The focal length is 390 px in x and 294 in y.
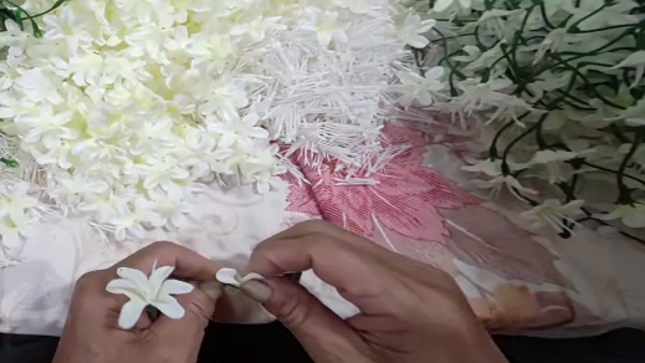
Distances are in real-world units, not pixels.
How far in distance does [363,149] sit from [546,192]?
0.118 metres

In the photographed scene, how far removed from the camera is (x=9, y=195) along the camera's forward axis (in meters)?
0.188

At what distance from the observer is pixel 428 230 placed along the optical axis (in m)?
0.312

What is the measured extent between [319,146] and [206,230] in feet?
0.342

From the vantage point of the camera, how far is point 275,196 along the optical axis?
278 millimetres

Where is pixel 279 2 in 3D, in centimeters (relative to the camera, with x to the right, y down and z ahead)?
(-1.9, -15.0, 25.7)

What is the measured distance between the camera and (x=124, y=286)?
153 mm

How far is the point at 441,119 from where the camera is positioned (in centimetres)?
35.9

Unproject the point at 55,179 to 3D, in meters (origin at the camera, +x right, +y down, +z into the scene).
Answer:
(-0.142, 0.004, 0.197)

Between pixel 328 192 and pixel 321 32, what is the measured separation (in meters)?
0.131

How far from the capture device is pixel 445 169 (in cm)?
34.1

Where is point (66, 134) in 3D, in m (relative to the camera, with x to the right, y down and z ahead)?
(-0.133, -0.031, 0.192)

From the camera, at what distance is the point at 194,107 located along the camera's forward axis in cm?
24.6

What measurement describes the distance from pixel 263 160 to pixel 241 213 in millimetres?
47

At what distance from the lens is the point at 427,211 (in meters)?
0.318

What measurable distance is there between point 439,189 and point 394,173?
28 millimetres

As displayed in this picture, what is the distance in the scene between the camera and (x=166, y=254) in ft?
0.582

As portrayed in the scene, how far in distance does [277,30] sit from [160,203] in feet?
0.506
